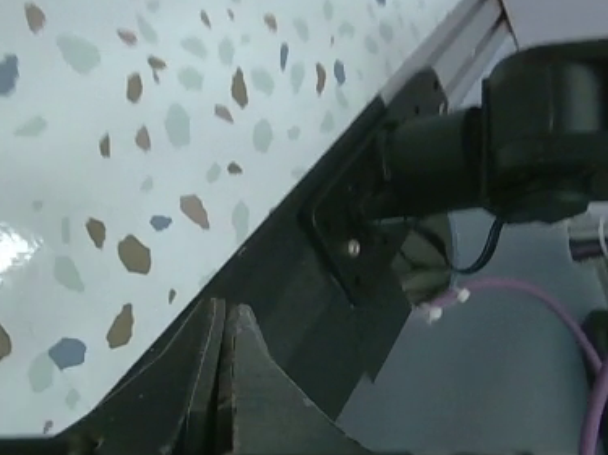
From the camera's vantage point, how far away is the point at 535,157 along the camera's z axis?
31.6cm

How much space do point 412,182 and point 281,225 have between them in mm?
93

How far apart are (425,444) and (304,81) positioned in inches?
9.69

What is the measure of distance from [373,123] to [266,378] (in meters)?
0.339

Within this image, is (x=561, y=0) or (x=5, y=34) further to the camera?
(x=561, y=0)

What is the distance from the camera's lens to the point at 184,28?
30.1 centimetres

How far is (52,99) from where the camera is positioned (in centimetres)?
24.2

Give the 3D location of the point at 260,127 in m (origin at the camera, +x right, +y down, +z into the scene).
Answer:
(-0.024, -0.054, 0.337)

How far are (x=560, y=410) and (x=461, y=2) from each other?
391 mm

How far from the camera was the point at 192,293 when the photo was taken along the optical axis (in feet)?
0.945

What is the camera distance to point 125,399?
0.089m

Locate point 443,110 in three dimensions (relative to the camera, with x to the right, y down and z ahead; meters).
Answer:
(0.103, -0.087, 0.477)

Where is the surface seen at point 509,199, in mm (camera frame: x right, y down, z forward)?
(107, -15, 339)

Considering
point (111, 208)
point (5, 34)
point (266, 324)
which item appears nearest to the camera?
point (5, 34)

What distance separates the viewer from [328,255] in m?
0.354

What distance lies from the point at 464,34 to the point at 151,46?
1.149ft

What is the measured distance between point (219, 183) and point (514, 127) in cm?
15.2

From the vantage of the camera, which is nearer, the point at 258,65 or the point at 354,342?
the point at 258,65

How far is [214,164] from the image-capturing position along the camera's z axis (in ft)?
1.010

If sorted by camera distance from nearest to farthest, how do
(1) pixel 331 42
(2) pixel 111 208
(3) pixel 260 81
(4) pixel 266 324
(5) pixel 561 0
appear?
(2) pixel 111 208, (4) pixel 266 324, (3) pixel 260 81, (1) pixel 331 42, (5) pixel 561 0

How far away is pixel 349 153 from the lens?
39.3cm

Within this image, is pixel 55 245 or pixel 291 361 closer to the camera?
pixel 55 245

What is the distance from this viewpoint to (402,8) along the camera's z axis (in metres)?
0.475
